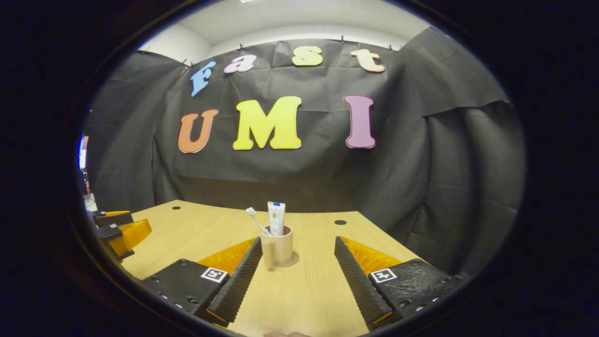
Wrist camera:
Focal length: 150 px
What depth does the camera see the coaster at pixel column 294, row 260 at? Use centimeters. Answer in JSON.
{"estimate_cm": 32.8}
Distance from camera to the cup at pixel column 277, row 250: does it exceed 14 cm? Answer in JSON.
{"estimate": true}
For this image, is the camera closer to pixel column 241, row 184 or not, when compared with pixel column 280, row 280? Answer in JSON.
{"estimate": false}
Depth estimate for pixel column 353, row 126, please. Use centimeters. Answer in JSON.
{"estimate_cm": 66.1}
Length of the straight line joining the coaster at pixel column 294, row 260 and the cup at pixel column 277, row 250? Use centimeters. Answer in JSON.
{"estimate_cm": 6.3}
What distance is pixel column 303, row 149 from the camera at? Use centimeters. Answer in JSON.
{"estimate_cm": 70.9}
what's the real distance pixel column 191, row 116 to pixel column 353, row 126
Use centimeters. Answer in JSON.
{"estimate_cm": 98.3}
